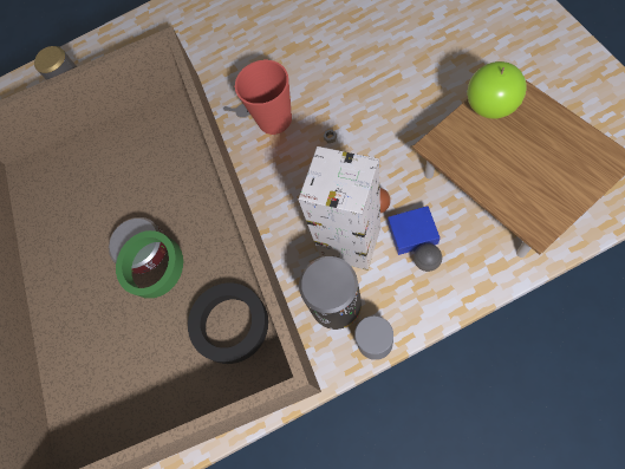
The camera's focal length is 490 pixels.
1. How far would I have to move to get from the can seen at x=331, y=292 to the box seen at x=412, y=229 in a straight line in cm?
17.7 centimeters
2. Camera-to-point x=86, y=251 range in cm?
80.0 centimeters
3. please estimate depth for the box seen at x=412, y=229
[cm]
71.1 centimeters
